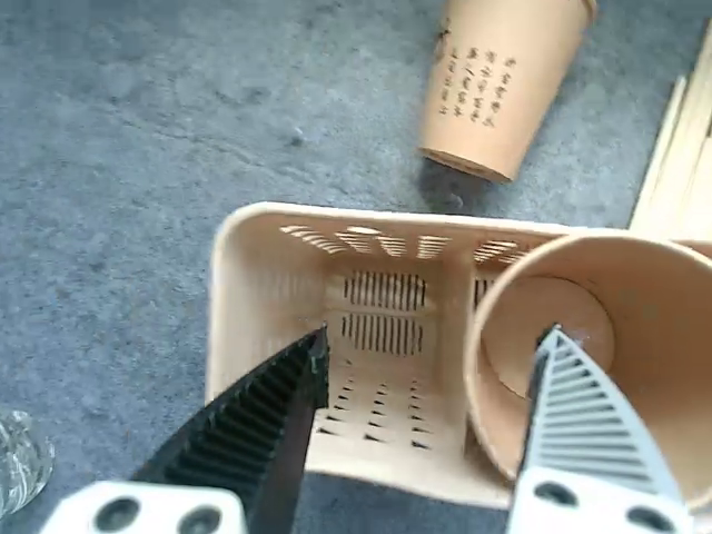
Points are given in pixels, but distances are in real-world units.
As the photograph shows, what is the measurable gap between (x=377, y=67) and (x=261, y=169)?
0.091 meters

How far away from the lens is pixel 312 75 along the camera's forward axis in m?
0.301

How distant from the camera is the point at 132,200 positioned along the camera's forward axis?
12.43 inches

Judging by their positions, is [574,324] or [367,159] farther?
[367,159]

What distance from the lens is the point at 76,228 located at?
0.320m

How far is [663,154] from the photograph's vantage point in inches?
10.93

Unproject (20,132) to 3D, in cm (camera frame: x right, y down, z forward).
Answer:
(-21.6, -8.6, 32.5)

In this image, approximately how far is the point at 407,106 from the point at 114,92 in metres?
0.184

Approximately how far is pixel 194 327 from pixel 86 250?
0.086 metres

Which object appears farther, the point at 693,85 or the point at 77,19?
the point at 77,19

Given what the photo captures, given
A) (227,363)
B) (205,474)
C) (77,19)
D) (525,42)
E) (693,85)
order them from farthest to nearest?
(77,19) > (693,85) > (525,42) > (227,363) > (205,474)

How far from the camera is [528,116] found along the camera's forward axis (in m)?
0.247

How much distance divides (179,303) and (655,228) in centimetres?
28.0

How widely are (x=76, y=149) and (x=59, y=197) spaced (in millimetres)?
32

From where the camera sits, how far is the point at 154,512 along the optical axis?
7.2 cm

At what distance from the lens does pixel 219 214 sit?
0.309 m

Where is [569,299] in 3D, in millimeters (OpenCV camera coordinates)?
(110, 18, 260)

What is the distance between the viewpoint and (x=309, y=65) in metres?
0.301

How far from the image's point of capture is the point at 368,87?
11.69 inches

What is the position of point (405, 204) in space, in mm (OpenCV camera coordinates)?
(29, -36, 294)

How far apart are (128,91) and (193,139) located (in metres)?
0.052

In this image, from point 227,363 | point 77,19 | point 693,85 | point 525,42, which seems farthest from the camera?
point 77,19

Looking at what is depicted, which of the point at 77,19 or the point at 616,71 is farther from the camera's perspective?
the point at 77,19
